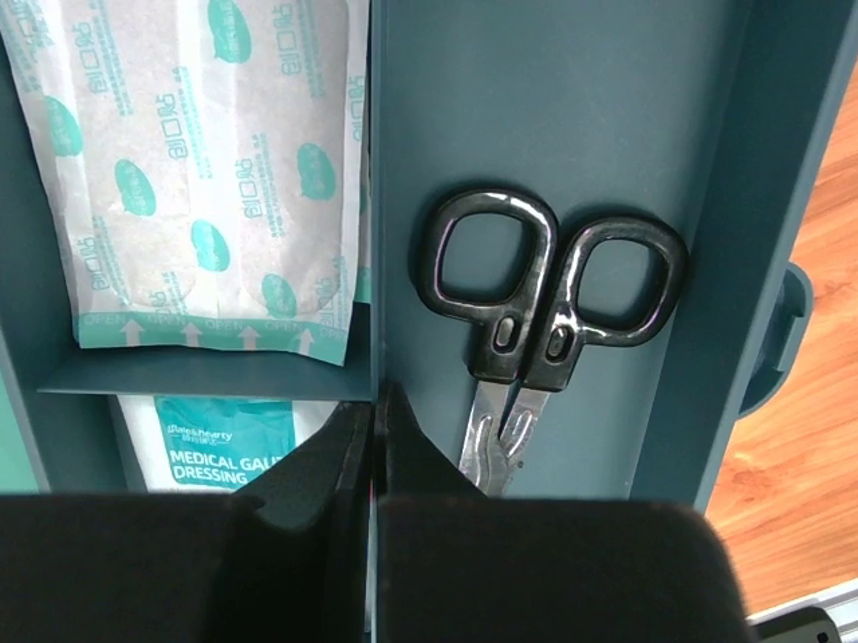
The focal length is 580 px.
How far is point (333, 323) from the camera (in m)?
0.131
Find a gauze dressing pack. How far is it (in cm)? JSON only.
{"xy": [195, 97], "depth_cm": 11.2}
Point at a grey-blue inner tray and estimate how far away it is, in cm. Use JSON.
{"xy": [645, 106], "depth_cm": 12.0}
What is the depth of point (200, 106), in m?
0.112
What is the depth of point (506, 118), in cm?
12.2
